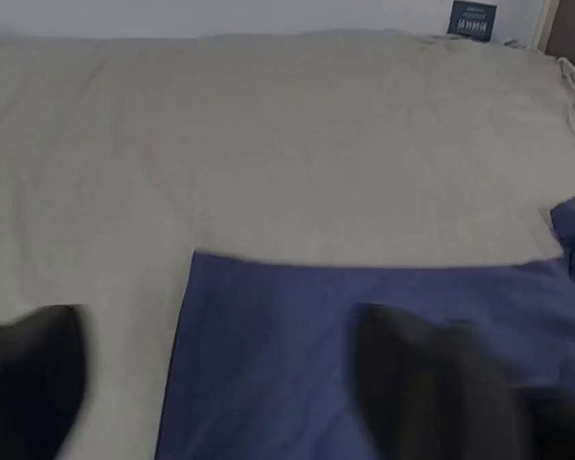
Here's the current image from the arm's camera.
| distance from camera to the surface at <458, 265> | 434 mm |
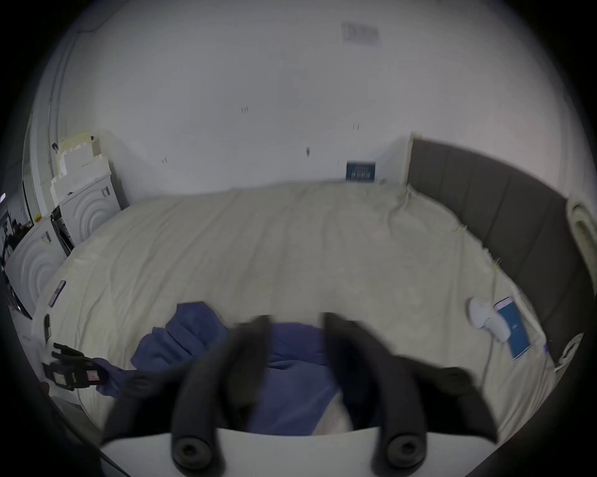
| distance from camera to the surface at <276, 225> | 540 mm |
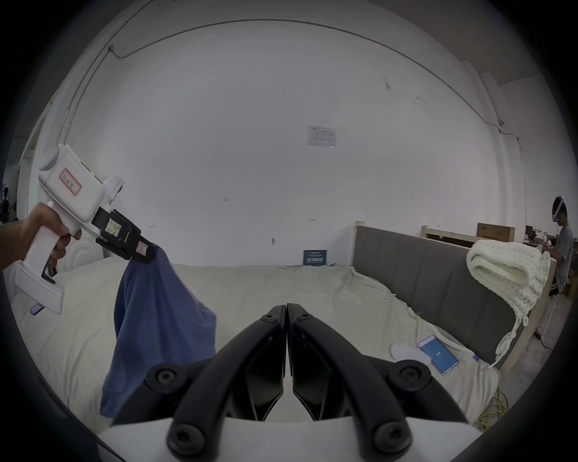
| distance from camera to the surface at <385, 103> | 1158 mm |
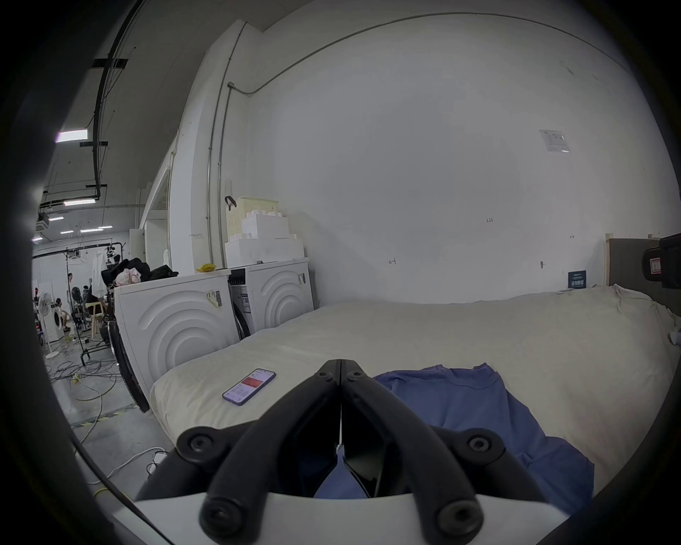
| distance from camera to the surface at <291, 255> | 1379 mm |
